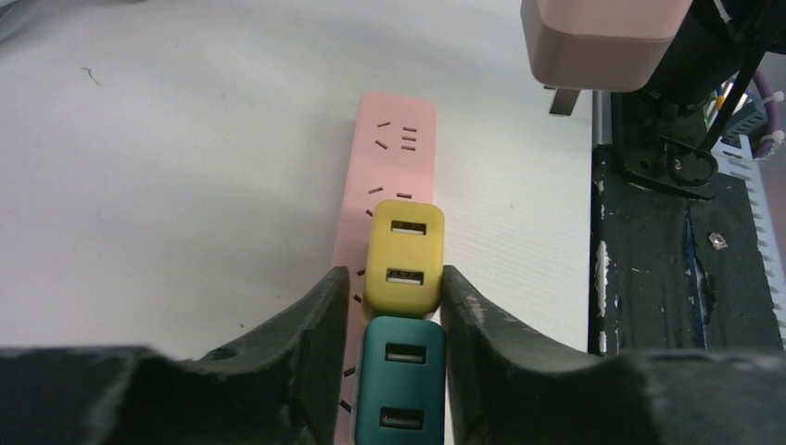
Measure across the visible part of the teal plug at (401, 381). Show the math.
True size: about 2.4 cm
Endpoints: (359, 380), (444, 382)
Size in the image = sqrt((444 - 359)^2 + (382 - 380)^2) = 85 px
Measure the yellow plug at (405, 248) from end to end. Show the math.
True size: about 4.0 cm
Endpoints: (401, 315), (408, 201)
Size in the image = sqrt((408 - 401)^2 + (315 - 201)^2) = 114 px
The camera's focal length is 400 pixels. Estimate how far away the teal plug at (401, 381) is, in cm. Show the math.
Depth = focal length * true size / size in the image = 400 * 2.4 / 85 = 11.3 cm
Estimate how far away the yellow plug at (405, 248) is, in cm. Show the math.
Depth = focal length * true size / size in the image = 400 * 4.0 / 114 = 14.0 cm
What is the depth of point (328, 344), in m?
0.107
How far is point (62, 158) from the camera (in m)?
0.203
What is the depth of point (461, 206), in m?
0.235
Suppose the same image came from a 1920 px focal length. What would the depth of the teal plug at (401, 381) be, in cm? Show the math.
Depth = focal length * true size / size in the image = 1920 * 2.4 / 85 = 54.2 cm
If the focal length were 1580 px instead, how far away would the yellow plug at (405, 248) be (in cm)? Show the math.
Depth = focal length * true size / size in the image = 1580 * 4.0 / 114 = 55.4 cm
